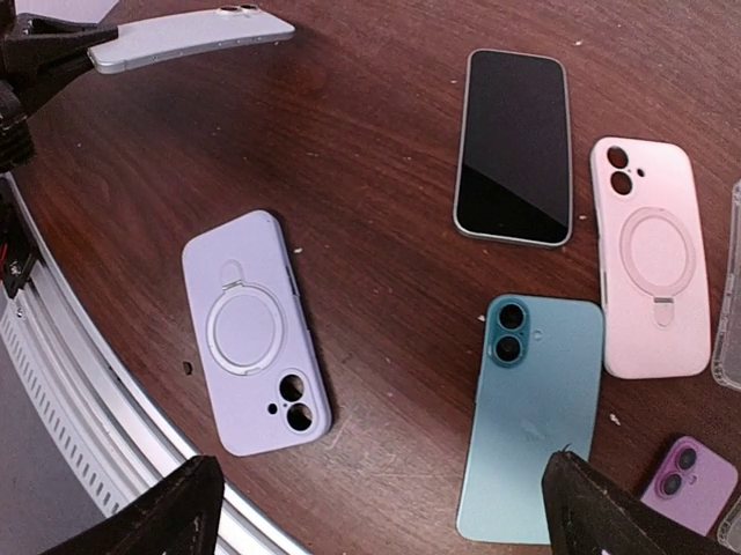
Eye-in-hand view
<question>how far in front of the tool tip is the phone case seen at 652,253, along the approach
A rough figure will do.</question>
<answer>roughly 123 mm</answer>
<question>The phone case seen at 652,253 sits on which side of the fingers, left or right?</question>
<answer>right</answer>
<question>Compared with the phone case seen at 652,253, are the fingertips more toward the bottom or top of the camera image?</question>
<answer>bottom</answer>
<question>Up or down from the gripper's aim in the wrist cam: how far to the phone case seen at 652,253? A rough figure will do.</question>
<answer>20 mm up</answer>
